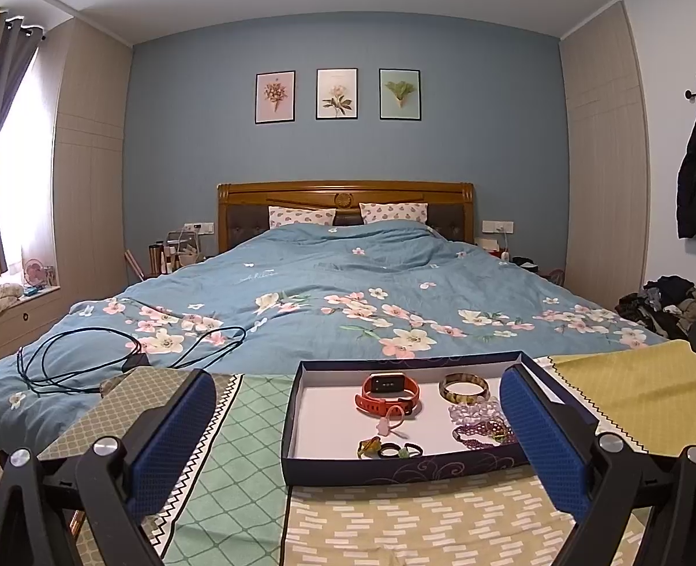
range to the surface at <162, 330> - 0.86m
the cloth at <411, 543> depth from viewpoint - 0.20m
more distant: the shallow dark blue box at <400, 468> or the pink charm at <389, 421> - the pink charm
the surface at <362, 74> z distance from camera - 2.25m
